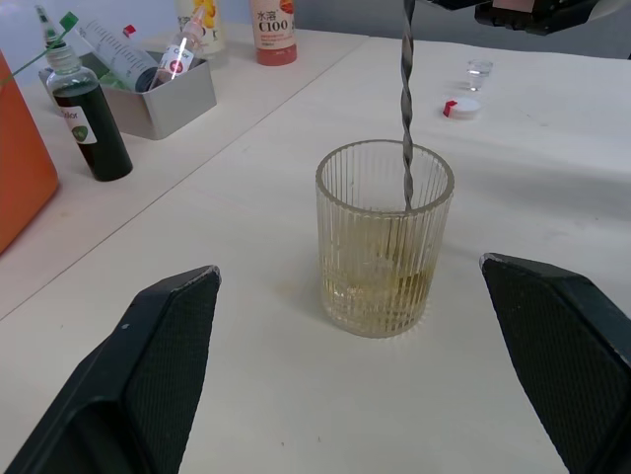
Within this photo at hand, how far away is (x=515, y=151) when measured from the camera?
36.9cm

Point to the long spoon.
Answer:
(406, 100)

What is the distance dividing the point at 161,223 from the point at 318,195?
18.8 cm

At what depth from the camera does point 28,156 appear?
12.65 inches

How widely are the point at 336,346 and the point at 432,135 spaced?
0.27 meters

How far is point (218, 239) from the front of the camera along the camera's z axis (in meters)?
0.30

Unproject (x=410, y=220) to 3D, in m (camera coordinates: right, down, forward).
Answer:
(0.043, -0.007, 0.175)

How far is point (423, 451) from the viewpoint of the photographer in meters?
0.18

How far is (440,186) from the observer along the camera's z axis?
0.651 feet

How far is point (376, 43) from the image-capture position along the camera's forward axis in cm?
63.3

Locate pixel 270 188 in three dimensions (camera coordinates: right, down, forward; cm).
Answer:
(-4.0, -4.3, 35.0)

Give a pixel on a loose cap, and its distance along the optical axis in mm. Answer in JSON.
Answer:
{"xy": [460, 108], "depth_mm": 424}

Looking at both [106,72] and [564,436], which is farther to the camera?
[106,72]

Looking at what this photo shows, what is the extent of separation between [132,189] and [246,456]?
10.78 inches

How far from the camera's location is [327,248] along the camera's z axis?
20.5 centimetres

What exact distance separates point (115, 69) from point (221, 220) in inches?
11.09

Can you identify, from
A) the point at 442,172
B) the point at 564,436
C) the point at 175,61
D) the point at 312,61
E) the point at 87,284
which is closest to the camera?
the point at 564,436

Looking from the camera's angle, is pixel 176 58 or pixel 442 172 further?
pixel 176 58

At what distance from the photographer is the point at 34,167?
0.33 m
